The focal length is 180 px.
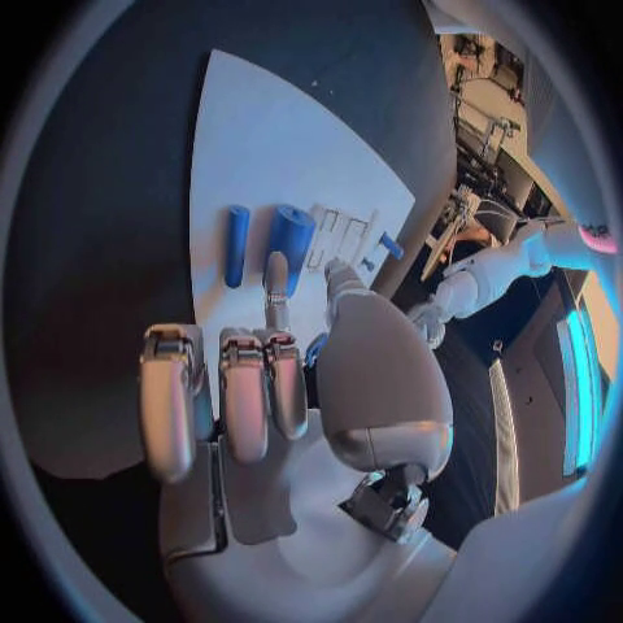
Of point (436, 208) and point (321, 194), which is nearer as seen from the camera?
point (321, 194)

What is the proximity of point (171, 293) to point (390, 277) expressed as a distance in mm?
542

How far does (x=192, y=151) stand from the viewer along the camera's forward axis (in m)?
0.069

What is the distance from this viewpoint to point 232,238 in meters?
0.105

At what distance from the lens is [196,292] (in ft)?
0.403

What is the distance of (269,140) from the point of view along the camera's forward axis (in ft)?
0.307

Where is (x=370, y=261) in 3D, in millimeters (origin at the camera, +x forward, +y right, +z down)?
(276, 106, -65)

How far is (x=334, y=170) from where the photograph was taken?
0.142 metres

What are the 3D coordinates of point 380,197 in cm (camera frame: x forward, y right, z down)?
(21.3, 10.4, -12.6)

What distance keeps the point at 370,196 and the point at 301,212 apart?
12.0cm

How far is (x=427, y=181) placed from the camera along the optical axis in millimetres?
291

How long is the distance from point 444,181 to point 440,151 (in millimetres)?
164

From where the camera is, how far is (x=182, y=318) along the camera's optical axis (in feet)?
0.415

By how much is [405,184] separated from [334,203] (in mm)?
176

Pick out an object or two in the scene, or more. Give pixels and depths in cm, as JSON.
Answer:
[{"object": "thick cylinder", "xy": [292, 242], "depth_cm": 12.4}]

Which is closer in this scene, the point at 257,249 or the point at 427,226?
the point at 257,249

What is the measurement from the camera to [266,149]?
0.317 ft
